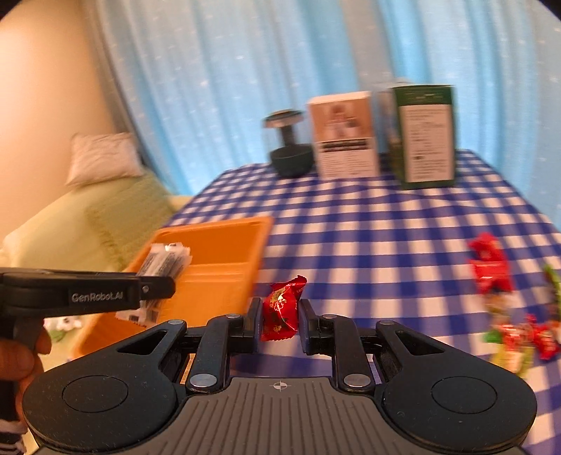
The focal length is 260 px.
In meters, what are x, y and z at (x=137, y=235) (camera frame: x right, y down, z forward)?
(-0.679, -0.031, 1.128)

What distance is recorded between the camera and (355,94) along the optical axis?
49.2cm

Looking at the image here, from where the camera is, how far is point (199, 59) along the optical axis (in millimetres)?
843

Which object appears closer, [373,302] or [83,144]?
[373,302]

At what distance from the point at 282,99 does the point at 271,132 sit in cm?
29.5

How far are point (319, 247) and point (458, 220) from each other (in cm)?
23.6

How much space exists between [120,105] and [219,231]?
4.497 feet

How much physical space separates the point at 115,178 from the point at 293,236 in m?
1.202

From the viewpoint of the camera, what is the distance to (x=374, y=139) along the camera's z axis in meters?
0.503

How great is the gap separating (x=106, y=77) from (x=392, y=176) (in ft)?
5.467

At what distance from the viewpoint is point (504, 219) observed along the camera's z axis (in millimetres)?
317

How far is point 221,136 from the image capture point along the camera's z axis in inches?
41.57

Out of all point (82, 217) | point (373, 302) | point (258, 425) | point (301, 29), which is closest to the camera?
point (258, 425)

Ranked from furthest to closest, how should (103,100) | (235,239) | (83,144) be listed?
(103,100) > (83,144) > (235,239)

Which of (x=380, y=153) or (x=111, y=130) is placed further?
(x=111, y=130)

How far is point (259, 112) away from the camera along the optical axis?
0.910 m

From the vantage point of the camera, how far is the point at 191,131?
1.156 metres

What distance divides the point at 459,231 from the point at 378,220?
0.139 meters

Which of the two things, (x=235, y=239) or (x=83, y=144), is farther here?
(x=83, y=144)

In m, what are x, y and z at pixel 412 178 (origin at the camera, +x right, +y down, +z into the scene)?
(0.257, -0.123, 0.452)

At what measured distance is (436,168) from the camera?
42.7cm

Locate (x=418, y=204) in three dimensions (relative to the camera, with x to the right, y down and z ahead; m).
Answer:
(0.244, -0.067, 0.415)

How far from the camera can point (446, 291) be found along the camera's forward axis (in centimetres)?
26.5
